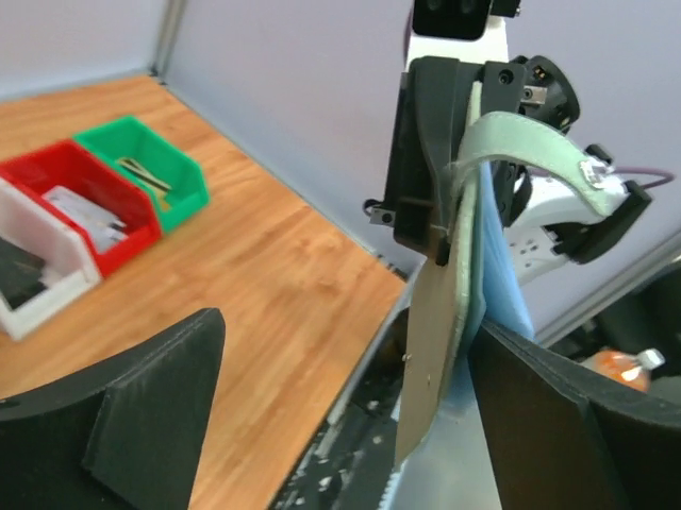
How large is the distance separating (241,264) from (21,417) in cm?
70.6

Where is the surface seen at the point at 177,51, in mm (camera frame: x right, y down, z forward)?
(-357, -445, 1005)

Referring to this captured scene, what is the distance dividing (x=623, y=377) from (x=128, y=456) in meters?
0.927

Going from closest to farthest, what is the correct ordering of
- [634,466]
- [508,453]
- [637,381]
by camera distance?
[634,466] → [508,453] → [637,381]

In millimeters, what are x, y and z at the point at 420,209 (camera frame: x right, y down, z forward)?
(43, -24, 246)

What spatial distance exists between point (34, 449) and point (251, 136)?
102.4cm

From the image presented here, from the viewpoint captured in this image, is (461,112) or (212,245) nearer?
(461,112)

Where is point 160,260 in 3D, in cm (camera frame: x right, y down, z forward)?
(-26.7, 0.9, 68.0)

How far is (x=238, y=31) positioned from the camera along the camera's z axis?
925 millimetres

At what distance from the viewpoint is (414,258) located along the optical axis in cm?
99.5

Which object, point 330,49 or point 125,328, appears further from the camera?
point 330,49

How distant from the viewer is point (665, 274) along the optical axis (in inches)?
98.41

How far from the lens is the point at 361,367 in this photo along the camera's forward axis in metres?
0.735

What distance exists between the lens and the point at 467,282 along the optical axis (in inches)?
5.05

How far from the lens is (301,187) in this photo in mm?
1035

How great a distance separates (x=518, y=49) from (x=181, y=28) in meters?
0.685

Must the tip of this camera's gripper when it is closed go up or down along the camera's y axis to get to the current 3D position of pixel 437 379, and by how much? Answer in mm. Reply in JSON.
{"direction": "down", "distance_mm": 18}

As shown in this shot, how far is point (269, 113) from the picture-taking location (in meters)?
0.983

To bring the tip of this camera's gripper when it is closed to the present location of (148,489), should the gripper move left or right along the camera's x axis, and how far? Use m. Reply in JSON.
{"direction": "left", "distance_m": 0.041}

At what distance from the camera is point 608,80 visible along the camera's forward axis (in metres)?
0.702

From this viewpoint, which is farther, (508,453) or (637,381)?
(637,381)

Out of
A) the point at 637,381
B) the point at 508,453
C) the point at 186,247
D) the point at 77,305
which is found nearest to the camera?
the point at 508,453

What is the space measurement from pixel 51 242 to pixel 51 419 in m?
0.588

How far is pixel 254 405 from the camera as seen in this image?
602mm

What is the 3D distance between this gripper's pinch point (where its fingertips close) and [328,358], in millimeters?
582

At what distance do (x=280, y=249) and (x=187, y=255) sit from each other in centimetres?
17.1

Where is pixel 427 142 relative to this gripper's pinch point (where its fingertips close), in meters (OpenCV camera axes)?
(0.041, -0.074, 0.073)
